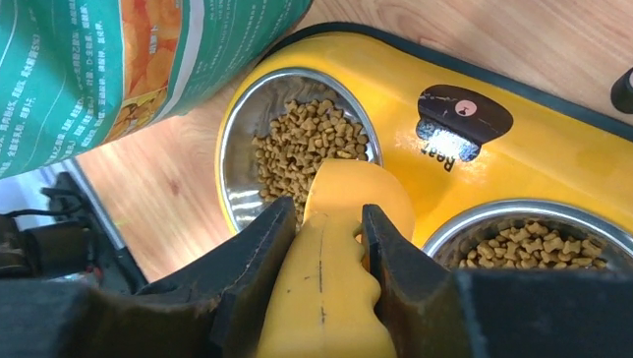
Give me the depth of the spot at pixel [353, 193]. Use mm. 166
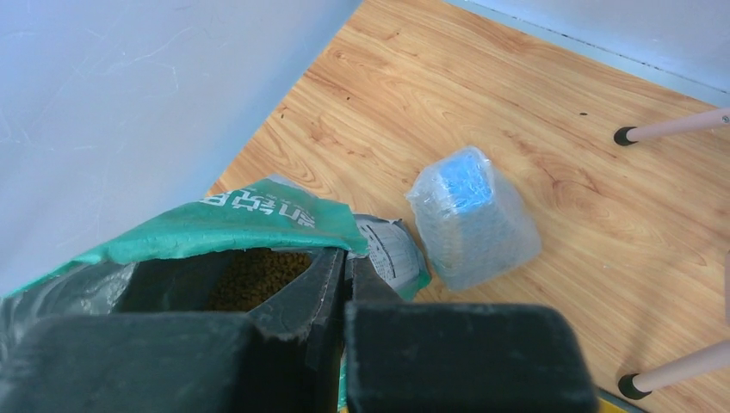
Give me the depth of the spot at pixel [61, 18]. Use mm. 404
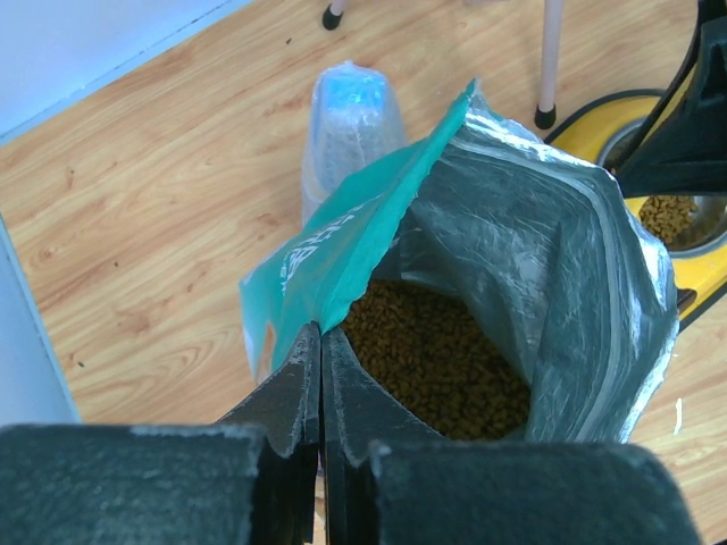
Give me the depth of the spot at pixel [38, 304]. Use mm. 535
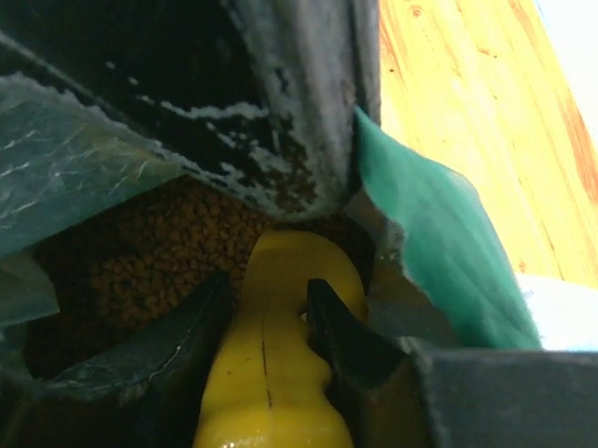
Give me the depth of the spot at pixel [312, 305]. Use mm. 118
